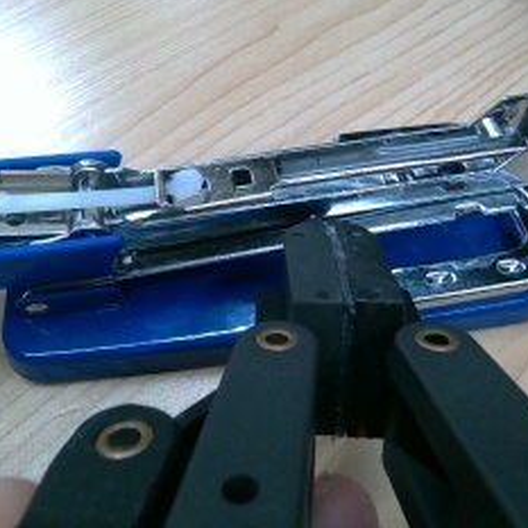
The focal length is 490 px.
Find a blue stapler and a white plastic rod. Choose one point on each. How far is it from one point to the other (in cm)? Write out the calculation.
Blue stapler: pixel (130, 254), depth ≈ 10.6 cm
White plastic rod: pixel (184, 184), depth ≈ 10.1 cm
Gap in the image plane ≈ 1.9 cm
Depth gap = 10.6 - 10.1 = 0.5 cm
Distance = √(gap in the image plane² + depth gap²) = √(1.9² + 0.5²) = 2.0 cm
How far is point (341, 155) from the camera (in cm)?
10.2
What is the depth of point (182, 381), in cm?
11.2
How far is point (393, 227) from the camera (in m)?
0.107
